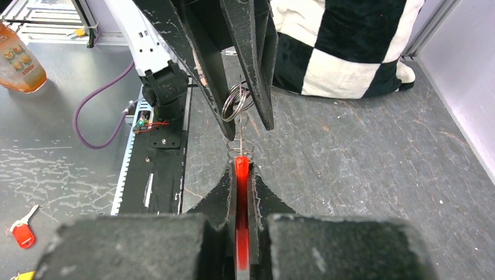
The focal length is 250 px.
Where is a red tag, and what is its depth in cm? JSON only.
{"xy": [21, 231], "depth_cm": 43.7}
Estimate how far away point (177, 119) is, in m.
0.59
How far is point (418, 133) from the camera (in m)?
0.64
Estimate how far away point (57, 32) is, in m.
0.74
